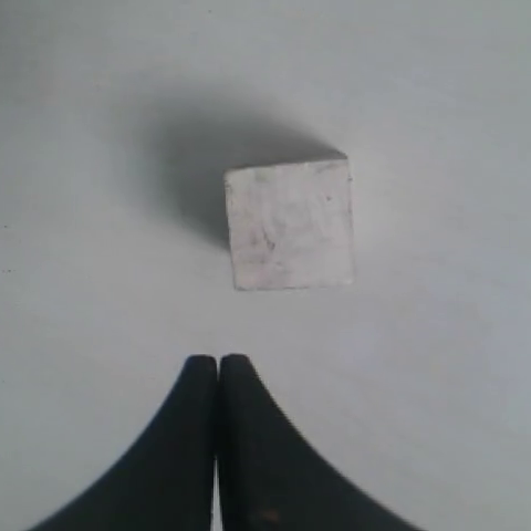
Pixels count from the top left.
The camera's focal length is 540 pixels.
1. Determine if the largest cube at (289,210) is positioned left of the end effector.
No.
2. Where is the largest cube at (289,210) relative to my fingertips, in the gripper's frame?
Right: 24mm; up: 23mm; forward: 59mm.
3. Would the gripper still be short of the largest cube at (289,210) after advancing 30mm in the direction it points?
Yes.
